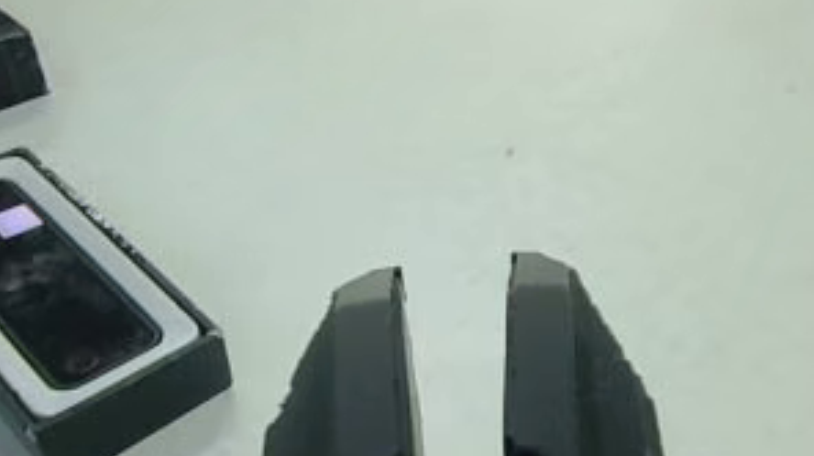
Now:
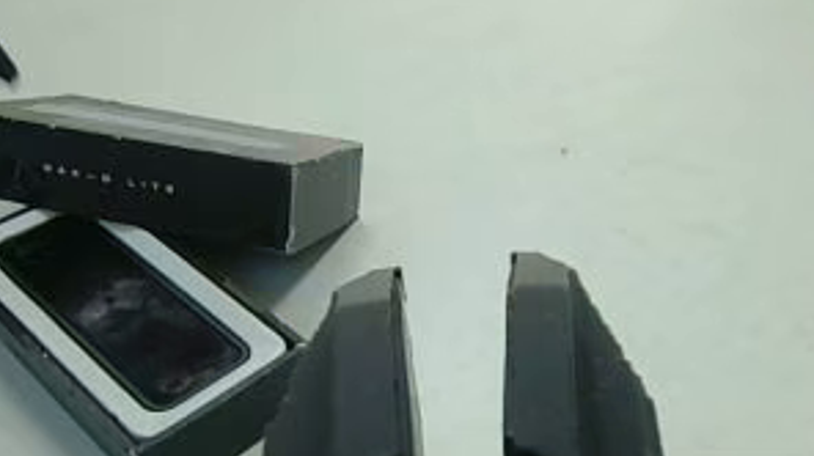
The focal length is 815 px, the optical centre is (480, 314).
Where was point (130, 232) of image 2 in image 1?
[55, 203]
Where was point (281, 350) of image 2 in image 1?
[194, 335]
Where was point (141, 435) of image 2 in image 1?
[41, 413]
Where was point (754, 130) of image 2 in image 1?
[702, 144]
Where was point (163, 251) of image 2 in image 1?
[86, 225]
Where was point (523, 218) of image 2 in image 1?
[463, 217]
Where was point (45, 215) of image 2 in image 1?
out of view
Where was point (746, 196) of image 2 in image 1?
[686, 210]
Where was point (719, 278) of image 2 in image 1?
[648, 292]
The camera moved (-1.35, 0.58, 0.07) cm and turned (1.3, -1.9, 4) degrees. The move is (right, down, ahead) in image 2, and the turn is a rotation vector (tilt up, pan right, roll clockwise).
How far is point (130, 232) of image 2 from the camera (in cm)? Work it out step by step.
Same point in image 1: (55, 203)
Lens distortion: small
With the camera's turn undone = (55, 203) rotated by (-1.3, 1.9, -4) degrees = (84, 252)
Shift in x = 84 - 130 = -46 px
Pixels from centre = 84 - 480 = -396 px
Depth = (focal length * move right - pixels from centre * move ahead) / shift = (815 * (-1.35) - (-396) * 0.07) / (-46) = (-1100.25 - (-27.72)) / (-46) = -1072.53 / (-46) = 23.3 cm
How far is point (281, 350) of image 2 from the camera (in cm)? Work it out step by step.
Same point in image 1: (194, 335)
Lens distortion: small
With the camera's turn undone = (194, 335) rotated by (-1.3, 1.9, -4) degrees = (226, 372)
Shift in x = 226 - 281 = -55 px
Pixels from centre = 226 - 480 = -254 px
Depth = (focal length * move right - pixels from centre * move ahead) / shift = (815 * (-1.35) - (-254) * 0.07) / (-55) = (-1100.25 - (-17.78)) / (-55) = -1082.47 / (-55) = 19.7 cm
